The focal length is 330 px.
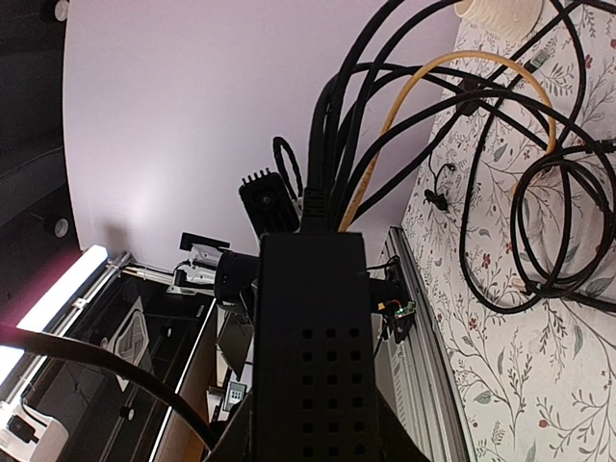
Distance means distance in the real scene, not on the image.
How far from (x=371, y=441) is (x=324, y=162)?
95 millimetres

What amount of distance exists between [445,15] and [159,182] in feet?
2.572

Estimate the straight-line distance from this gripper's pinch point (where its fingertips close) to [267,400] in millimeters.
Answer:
32

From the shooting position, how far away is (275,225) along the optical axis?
0.857 feet

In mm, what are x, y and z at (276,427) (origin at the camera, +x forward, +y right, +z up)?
(63, -7, -44)

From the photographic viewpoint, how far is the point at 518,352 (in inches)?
10.05

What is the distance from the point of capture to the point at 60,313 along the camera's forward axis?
615 mm

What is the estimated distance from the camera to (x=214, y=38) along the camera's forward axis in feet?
1.965

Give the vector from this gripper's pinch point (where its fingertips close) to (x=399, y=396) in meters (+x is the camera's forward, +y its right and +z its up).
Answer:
(0.402, 0.153, -0.232)

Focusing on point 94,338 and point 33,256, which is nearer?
point 33,256

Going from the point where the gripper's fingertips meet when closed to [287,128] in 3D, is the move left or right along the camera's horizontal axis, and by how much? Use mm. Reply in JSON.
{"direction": "left", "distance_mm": 50}

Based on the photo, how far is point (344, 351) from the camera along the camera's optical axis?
0.072m

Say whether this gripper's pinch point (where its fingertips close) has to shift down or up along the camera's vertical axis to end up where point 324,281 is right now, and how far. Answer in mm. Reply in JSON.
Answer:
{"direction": "up", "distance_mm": 39}

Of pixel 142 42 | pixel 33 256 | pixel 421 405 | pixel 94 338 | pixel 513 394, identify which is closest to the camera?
pixel 513 394

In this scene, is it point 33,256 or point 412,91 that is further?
point 33,256

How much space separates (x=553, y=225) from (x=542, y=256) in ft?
0.102

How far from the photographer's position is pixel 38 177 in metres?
2.032

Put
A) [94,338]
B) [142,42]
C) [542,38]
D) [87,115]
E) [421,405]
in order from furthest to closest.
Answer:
1. [94,338]
2. [87,115]
3. [142,42]
4. [421,405]
5. [542,38]

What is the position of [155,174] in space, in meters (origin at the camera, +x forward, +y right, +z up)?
(0.776, -0.398, 0.141)

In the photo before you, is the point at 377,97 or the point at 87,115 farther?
the point at 87,115

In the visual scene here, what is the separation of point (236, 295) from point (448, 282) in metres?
0.301

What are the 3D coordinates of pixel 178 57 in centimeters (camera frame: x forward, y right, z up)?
(62.1, -29.1, 38.2)

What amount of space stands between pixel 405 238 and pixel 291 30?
507 mm

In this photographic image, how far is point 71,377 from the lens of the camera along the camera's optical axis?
307.7cm

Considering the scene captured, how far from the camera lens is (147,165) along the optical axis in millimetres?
764

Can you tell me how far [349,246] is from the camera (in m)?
0.086

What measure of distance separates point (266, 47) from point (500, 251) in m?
0.577
